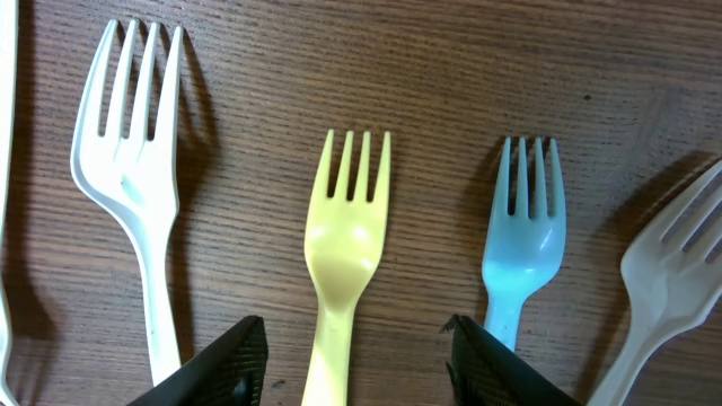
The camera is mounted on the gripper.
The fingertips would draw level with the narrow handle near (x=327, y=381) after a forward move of 24 mm.
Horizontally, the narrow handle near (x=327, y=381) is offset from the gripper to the left.
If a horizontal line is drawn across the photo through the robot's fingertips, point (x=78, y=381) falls below it.
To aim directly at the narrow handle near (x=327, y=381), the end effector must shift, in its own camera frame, down.
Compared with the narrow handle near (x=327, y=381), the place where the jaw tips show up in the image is higher.
